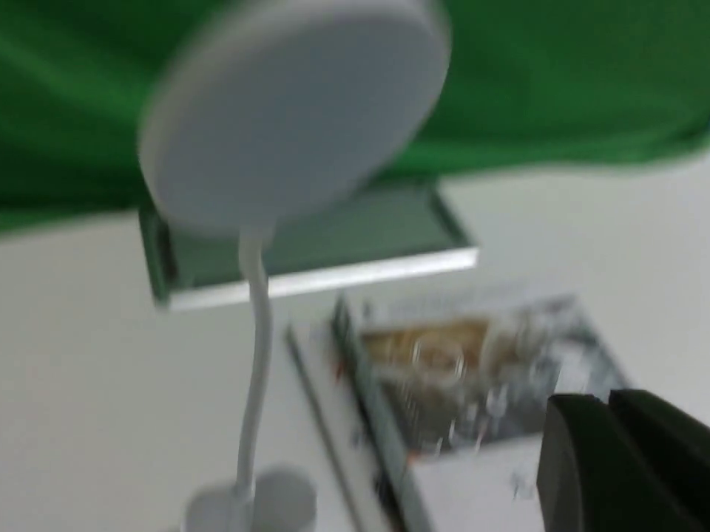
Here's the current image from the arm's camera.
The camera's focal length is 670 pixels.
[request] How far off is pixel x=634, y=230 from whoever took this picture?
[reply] ~677 millimeters.
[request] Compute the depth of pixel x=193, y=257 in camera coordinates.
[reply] ~574 millimeters.
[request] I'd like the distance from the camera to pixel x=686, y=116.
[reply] ~766 millimeters.
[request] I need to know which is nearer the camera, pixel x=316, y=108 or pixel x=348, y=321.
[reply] Pixel x=316, y=108.
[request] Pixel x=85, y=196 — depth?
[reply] ~577 millimeters.
